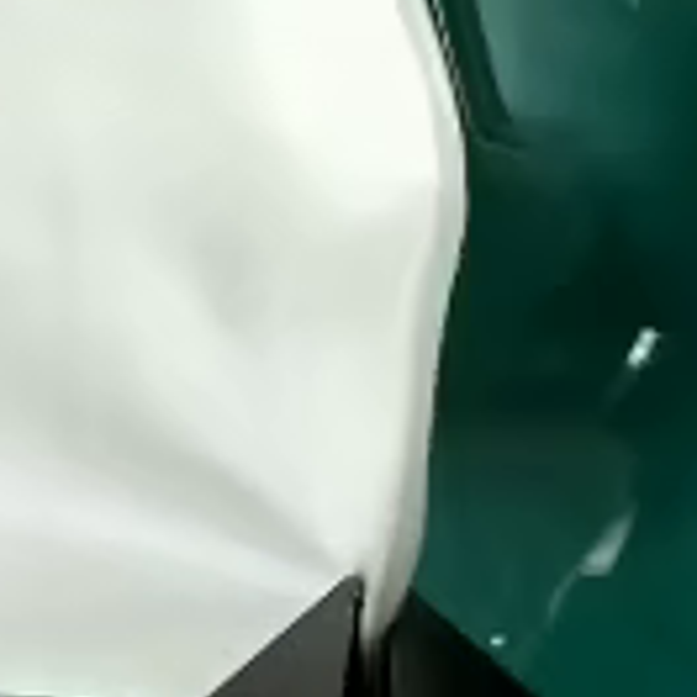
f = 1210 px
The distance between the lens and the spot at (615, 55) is 0.16 metres.
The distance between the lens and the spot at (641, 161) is 0.17 metres.
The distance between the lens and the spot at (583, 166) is 0.17 metres.
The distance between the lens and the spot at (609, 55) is 0.16 metres.
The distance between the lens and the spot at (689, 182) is 0.17 metres.
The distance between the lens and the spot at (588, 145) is 0.17 metres.
